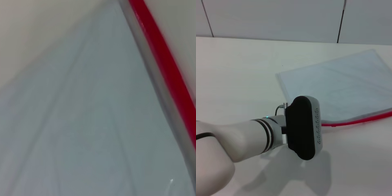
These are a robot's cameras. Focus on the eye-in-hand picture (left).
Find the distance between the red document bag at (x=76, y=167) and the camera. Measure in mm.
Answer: Looking through the camera, the red document bag at (x=76, y=167) is about 318 millimetres away.
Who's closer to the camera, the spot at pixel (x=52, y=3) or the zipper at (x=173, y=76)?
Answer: Of the spot at pixel (x=52, y=3) and the zipper at (x=173, y=76), the camera is closer to the zipper at (x=173, y=76).
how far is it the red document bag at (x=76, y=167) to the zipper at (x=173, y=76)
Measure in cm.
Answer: Straight-line distance, the red document bag at (x=76, y=167) to the zipper at (x=173, y=76): 10.7 centimetres.
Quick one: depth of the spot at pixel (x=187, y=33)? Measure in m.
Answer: Seen from the camera, the spot at pixel (x=187, y=33) lies at a depth of 0.295 metres.
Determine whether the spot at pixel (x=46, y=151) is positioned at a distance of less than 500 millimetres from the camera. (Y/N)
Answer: Y
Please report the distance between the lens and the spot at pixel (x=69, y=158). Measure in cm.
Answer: In camera coordinates, the spot at pixel (x=69, y=158) has a depth of 32.8 centimetres.
